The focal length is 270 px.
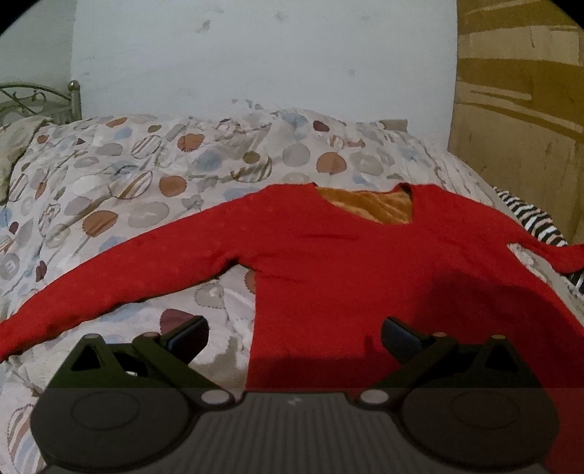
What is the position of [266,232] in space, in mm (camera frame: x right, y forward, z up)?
(-33, 319, 24)

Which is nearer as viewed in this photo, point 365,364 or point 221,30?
point 365,364

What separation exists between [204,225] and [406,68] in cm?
140.1

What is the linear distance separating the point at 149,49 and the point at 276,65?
74.8 cm

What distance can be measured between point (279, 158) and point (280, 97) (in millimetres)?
948

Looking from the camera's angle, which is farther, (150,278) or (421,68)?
(421,68)

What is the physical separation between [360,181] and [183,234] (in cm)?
31.2

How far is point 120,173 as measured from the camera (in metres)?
0.431

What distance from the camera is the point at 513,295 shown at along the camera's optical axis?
0.738 feet

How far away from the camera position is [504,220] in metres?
0.356

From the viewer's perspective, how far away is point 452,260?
0.285m

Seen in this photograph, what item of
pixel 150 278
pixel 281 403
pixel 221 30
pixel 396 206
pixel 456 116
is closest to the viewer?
pixel 281 403

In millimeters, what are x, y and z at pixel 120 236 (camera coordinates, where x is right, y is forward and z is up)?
(-251, 332, 24)

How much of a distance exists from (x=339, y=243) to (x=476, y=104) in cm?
129.6

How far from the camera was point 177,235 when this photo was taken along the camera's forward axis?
322 millimetres

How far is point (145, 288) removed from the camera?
24.6 centimetres

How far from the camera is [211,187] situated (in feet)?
1.471

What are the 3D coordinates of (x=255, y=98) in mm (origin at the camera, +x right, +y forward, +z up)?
(-203, 1229, 801)

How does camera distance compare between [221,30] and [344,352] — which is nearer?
[344,352]

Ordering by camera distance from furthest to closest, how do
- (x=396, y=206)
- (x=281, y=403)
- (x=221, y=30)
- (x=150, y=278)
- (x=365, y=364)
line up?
(x=221, y=30)
(x=396, y=206)
(x=150, y=278)
(x=365, y=364)
(x=281, y=403)

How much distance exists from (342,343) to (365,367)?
0.090 ft

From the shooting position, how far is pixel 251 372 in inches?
7.14

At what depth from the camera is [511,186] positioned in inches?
32.29
